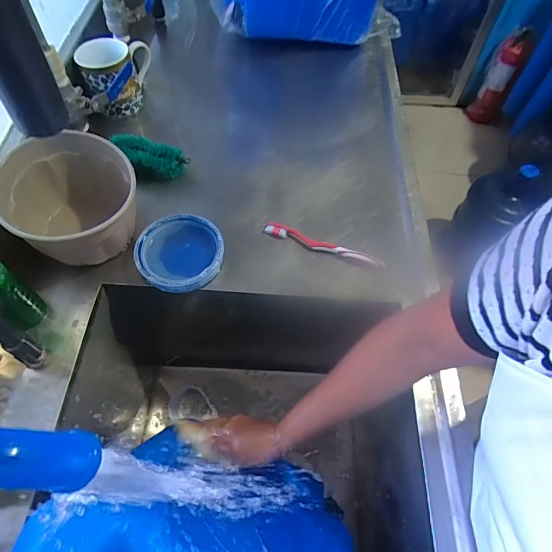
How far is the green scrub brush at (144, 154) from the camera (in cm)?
61.7
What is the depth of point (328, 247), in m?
0.567
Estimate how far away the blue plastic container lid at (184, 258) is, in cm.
54.5
